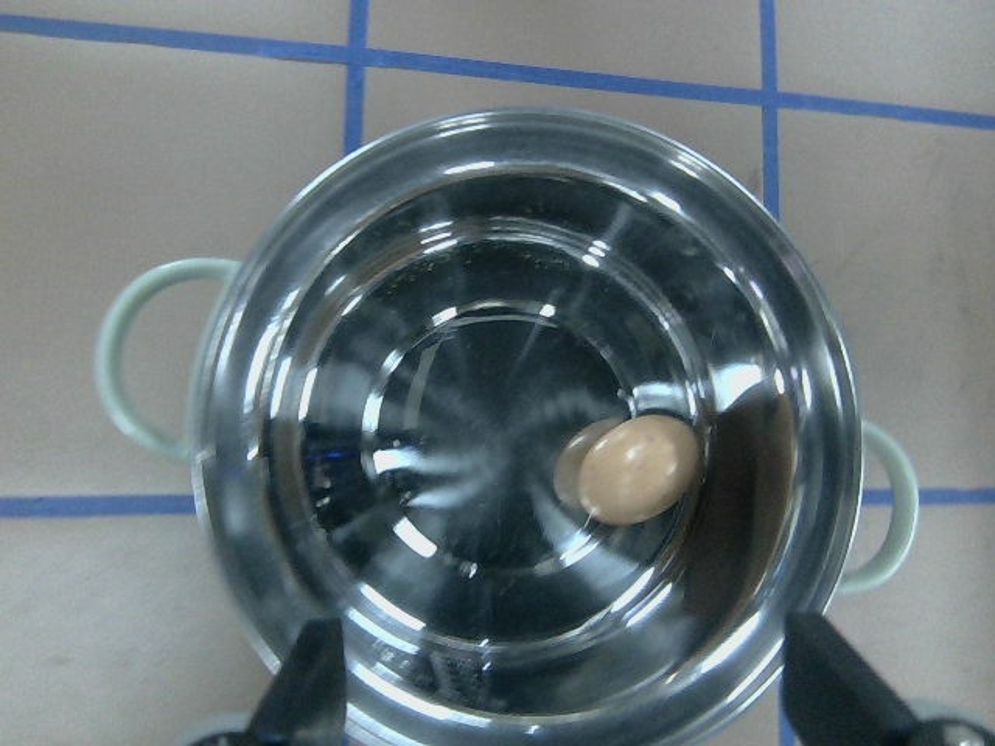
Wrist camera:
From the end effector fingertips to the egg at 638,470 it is one hundred sixty-two millimetres.
